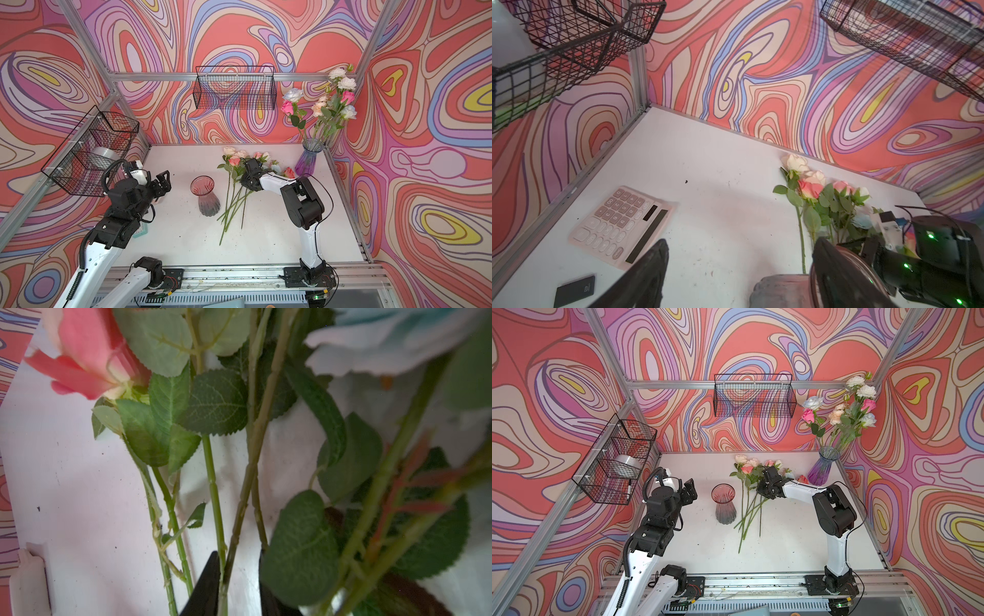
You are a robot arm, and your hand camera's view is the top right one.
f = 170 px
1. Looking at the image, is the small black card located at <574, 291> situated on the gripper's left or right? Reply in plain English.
For the small black card located at <574, 291>, it's left.
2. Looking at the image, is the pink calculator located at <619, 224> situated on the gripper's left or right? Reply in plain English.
For the pink calculator located at <619, 224>, it's left.
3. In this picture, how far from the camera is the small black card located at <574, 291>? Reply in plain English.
It's 26.7 cm away.
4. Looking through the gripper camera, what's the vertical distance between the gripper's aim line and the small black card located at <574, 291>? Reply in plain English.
Offset is 21.4 cm down.
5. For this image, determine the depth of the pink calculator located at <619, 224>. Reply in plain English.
Depth: 32.7 cm.
